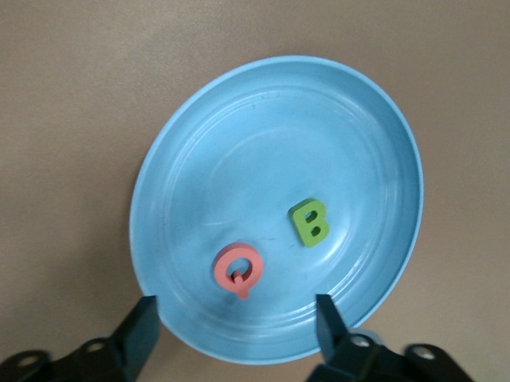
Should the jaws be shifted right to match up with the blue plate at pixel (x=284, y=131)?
yes
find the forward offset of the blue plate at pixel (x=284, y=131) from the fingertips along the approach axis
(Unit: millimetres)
46 millimetres
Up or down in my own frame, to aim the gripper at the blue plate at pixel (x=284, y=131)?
up
